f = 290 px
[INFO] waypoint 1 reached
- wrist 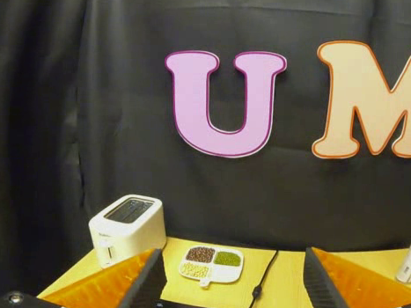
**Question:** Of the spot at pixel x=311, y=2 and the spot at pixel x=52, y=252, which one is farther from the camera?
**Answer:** the spot at pixel x=52, y=252

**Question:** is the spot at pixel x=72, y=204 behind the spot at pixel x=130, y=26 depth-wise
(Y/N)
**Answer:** Y

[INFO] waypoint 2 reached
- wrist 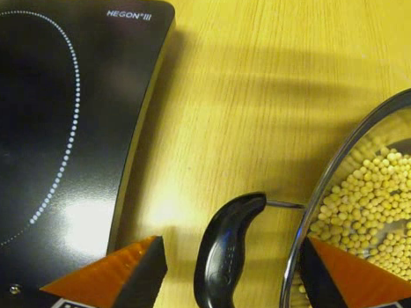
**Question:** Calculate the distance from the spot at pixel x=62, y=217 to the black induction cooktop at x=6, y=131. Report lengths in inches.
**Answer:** 2.9 inches

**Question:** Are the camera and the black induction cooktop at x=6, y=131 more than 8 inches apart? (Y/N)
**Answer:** N

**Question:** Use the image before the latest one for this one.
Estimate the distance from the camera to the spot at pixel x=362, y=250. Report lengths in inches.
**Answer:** 25.3 inches

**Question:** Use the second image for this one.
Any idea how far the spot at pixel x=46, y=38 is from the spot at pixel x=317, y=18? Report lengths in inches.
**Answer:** 9.7 inches

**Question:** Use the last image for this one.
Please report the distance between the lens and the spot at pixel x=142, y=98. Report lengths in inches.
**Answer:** 6.4 inches

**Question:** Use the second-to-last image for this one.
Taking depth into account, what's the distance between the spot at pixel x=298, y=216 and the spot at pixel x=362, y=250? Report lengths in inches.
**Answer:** 9.0 inches

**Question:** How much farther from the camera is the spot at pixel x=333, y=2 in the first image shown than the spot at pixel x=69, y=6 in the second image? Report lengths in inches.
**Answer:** 12.7 inches

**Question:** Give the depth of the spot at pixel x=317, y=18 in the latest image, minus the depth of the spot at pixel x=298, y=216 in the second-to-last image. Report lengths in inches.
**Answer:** -17.0 inches

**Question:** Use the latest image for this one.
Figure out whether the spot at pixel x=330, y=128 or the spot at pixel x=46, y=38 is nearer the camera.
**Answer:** the spot at pixel x=46, y=38

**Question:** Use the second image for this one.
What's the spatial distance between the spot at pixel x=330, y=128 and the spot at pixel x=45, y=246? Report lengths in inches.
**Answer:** 9.1 inches

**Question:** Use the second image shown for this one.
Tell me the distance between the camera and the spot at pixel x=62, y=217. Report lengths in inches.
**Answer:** 5.8 inches

